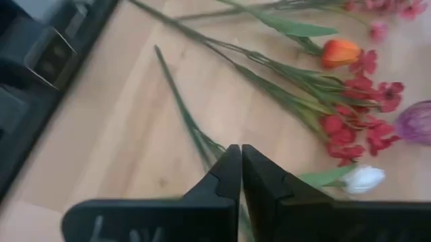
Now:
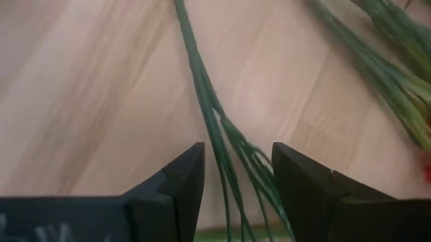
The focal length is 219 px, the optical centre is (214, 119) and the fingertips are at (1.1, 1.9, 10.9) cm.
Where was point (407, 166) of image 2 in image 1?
[315, 146]
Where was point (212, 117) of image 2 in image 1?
[195, 131]
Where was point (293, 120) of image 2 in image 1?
[239, 128]
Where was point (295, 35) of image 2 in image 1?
[234, 85]
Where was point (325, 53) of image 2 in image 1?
[252, 91]
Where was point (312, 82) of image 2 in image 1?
[247, 107]
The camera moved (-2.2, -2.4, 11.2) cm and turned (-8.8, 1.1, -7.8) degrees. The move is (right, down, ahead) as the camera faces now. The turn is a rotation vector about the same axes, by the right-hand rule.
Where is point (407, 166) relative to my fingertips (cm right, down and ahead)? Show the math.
Match in image 1: (315, 146)
Lens distortion: small
With the camera's turn undone = (315, 146) rotated by (8.8, -1.1, 7.8) degrees = (307, 125)
Shift in x = 307 − 407 = -100 px
Pixels from centre = 307 − 214 = 93 px
Depth = (focal length × move right − pixels from centre × move ahead) ÷ shift = (219 × (-2.2) − 93 × 11.2) ÷ (-100) = (-481.8 − 1041.6) ÷ (-100) = -1523.4 ÷ (-100) = 15.2 cm
Right of the camera ≈ 13.6 cm
Down from the camera ≈ 3.3 cm
Offset = (right, down, depth) − fingertips = (13.6, 3.3, 15.2) − (1.1, 1.9, 10.9) = (12.5, 1.4, 4.3) cm
Between the fingers? no
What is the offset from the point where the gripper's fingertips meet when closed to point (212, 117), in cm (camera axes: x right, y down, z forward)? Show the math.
Match in image 1: (195, 131)
Lens distortion: small
With the camera's turn undone = (195, 131) rotated by (8.8, -1.1, 7.8) degrees = (192, 94)
Shift in y = 94 − 117 = -23 px
Pixels from centre = 94 − 119 = -25 px
Depth = (focal length × move down − pixels from centre × move ahead) ÷ shift = (219 × (-2.4) − (-25) × 11.2) ÷ (-23) = (-525.6 − (-280)) ÷ (-23) = -245.6 ÷ (-23) = 10.7 cm
Right of the camera = (x − centre x) × depth ÷ focal length = (212 − 214) × 10.7 ÷ 219 = -0.1 cm
Down from the camera = (y − centre y) × depth ÷ focal length = (117 − 119) × 10.7 ÷ 219 = -0.1 cm
Offset = (right, down, depth) − fingertips = (-0.1, -0.1, 10.7) − (1.1, 1.9, 10.9) = (-1.2, -2.0, -0.2) cm
Between the fingers? no
